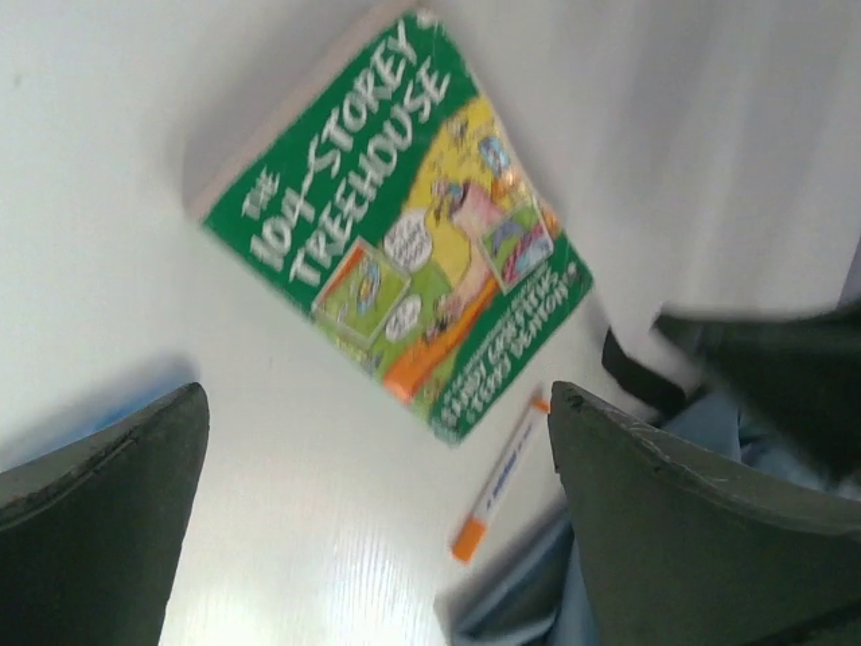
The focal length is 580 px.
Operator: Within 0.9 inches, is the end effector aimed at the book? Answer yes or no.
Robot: No
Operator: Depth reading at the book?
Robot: About 10.2 inches.
